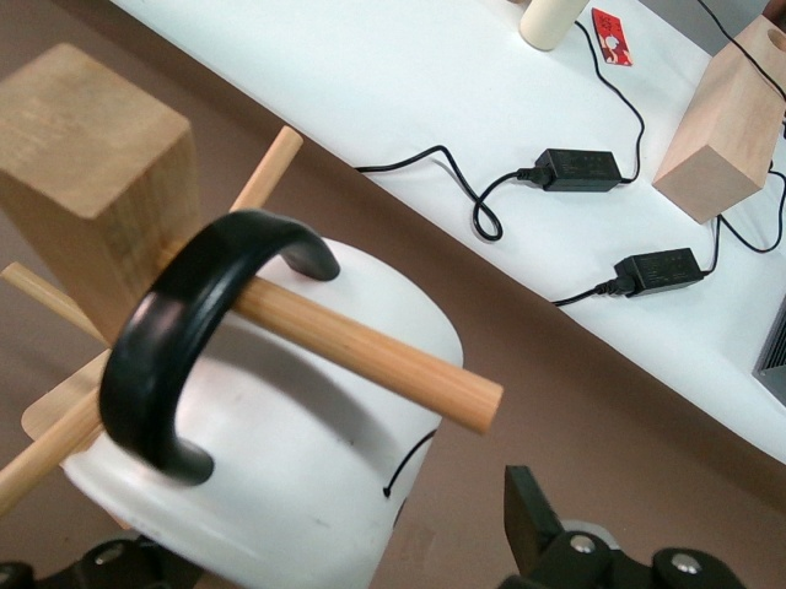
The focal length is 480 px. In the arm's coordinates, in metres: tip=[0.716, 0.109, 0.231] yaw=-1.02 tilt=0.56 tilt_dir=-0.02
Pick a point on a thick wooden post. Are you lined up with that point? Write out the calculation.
Thick wooden post: at (86, 173)
Going straight down, the gripper lands at: (367, 479)
Error right in the picture ≈ -0.070 m
Error up in the picture ≈ 0.044 m
Picture right, in the arm's axes = (cos(yaw), sin(yaw)) = (cos(-1.02), sin(-1.02)) = (0.523, -0.852)
Picture up, in the arm's axes = (-sin(yaw), cos(yaw)) = (0.852, 0.523)
Move = error right × picture right + error up × picture up = -0.070 × (0.523, -0.852) + 0.044 × (0.852, 0.523) = (0.001, 0.083) m
New position = tip + move = (0.716, 0.109) + (0.001, 0.083) = (0.717, 0.192) m
Distance to move = √(0.001² + 0.083²) = 0.083 m
Lined up (within 0.02 m)? 0.083 ≥ 0.02, so no
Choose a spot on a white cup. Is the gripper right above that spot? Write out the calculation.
White cup: at (296, 465)
Going straight down, the gripper lands at: (367, 479)
Error right in the picture ≈ -0.030 m
Error up in the picture ≈ 0.002 m
Picture right, in the arm's axes = (cos(yaw), sin(yaw)) = (cos(-1.02), sin(-1.02)) = (0.523, -0.852)
Picture up, in the arm's axes = (-sin(yaw), cos(yaw)) = (0.852, 0.523)
Move = error right × picture right + error up × picture up = -0.030 × (0.523, -0.852) + 0.002 × (0.852, 0.523) = (-0.014, 0.027) m
New position = tip + move = (0.716, 0.109) + (-0.014, 0.027) = (0.702, 0.136) m
Distance to move = √((-0.014)² + 0.027²) = 0.030 m
Lined up (within 0.02 m)? 0.030 ≥ 0.02, so no
